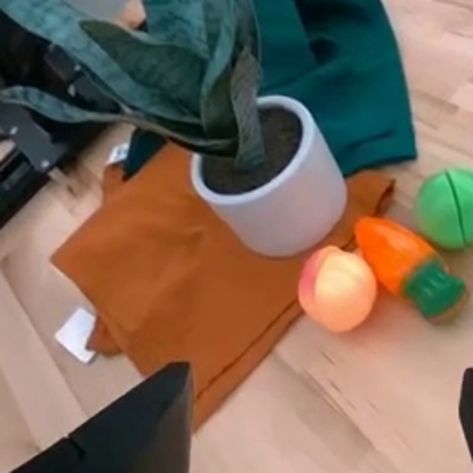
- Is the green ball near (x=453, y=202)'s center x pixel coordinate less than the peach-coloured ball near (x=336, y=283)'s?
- No.
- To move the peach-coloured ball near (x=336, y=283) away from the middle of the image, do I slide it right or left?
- Right.
